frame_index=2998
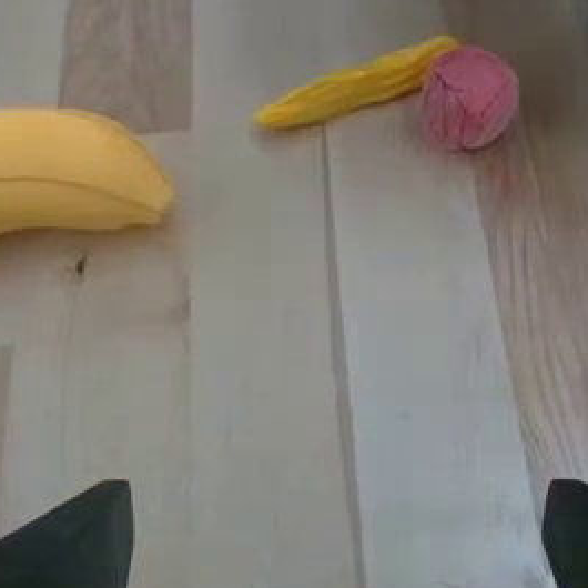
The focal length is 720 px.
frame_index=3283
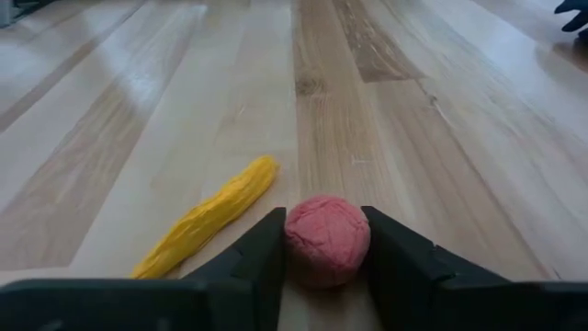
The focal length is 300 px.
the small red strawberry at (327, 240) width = 2.4 cm.
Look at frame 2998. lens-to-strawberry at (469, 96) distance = 20.6 cm.
